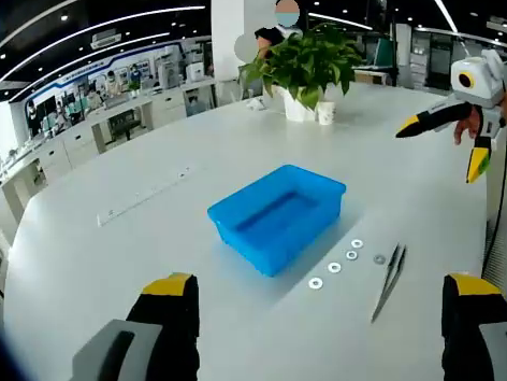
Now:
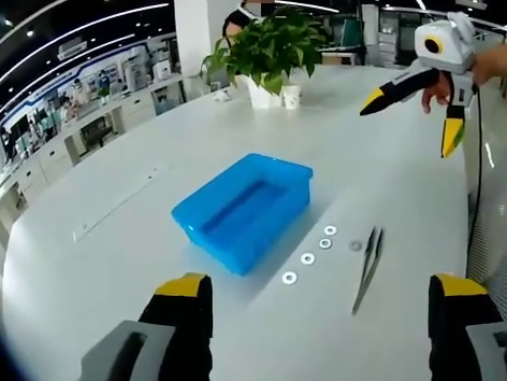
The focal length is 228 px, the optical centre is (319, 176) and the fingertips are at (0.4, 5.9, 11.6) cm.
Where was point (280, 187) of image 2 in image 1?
[313, 199]
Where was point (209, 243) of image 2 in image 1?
[241, 244]
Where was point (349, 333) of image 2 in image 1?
[366, 341]
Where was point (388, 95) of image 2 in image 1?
[423, 122]
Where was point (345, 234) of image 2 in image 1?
[370, 248]
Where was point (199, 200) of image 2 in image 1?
[235, 202]
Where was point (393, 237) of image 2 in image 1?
[415, 254]
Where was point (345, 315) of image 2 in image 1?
[364, 323]
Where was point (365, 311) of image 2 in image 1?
[383, 321]
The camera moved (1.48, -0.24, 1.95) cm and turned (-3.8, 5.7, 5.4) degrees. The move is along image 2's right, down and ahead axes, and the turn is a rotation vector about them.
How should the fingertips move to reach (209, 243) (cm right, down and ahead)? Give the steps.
In image 1: (241, 244)
Lens distortion: too large to triangulate
Estimated depth ≈ 20.8 cm
Right of the camera ≈ -11.3 cm
Down from the camera ≈ 7.0 cm
From the fingertips = (right, down, depth) - fingertips = (-11.3, 7.0, 20.8) - (0.4, 5.9, 11.6) = (-11.7, 1.1, 9.2) cm
Between the fingers? no
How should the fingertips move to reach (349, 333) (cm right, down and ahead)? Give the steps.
In image 1: (366, 341)
Lens distortion: too large to triangulate
Estimated depth ≈ 17.4 cm
Right of the camera ≈ 2.8 cm
Down from the camera ≈ 14.6 cm
From the fingertips = (right, down, depth) - fingertips = (2.8, 14.6, 17.4) - (0.4, 5.9, 11.6) = (2.4, 8.7, 5.8) cm
Between the fingers? no
